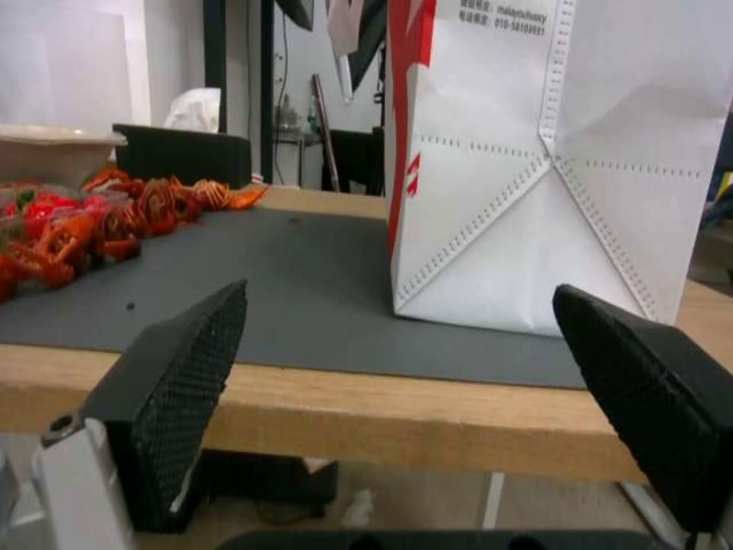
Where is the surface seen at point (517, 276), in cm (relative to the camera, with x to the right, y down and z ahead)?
(10.4, 0.1, 25.7)

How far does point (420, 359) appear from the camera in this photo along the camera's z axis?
0.719ft

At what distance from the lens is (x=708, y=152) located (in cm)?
24.0

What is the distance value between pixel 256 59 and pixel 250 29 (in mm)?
84

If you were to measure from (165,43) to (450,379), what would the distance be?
0.922 metres

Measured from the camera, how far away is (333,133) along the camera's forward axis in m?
2.790

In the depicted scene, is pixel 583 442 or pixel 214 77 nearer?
pixel 583 442

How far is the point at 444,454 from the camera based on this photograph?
6.91 inches

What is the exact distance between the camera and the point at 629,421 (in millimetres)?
90

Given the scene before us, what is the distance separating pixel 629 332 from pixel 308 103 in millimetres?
2847

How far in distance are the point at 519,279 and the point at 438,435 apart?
0.122 meters

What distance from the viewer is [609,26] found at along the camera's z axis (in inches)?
9.03

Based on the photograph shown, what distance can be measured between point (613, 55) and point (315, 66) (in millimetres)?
2728

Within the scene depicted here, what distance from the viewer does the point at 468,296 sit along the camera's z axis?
10.24 inches

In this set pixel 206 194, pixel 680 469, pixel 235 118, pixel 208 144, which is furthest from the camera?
pixel 235 118

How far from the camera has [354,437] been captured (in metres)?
0.176

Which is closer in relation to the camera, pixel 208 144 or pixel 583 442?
pixel 583 442

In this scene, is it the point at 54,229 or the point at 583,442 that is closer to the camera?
the point at 583,442

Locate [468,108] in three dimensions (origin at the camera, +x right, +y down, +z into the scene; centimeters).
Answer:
(6.6, -8.2, 24.1)

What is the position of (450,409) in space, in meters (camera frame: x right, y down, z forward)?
(0.040, 0.049, 0.181)

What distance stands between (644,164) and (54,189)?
0.610 meters

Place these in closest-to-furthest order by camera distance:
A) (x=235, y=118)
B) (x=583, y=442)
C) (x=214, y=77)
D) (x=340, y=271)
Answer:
(x=583, y=442), (x=340, y=271), (x=214, y=77), (x=235, y=118)

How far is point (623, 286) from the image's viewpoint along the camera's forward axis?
0.255 m
